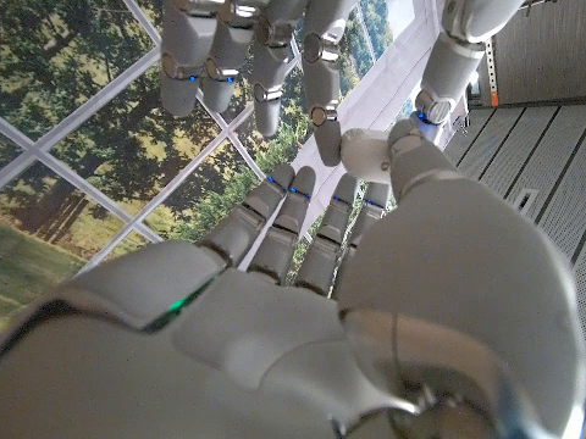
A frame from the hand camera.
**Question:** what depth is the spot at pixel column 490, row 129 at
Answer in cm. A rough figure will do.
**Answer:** About 181 centimeters

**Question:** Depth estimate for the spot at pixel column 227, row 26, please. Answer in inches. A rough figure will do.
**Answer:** About 6 inches

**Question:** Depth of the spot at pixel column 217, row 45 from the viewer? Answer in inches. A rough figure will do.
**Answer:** About 6 inches

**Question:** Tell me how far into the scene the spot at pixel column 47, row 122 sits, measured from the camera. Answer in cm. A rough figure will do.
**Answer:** About 37 centimeters

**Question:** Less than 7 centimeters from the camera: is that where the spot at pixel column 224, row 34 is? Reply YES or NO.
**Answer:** NO

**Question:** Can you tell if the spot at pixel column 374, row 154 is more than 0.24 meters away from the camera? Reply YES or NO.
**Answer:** NO

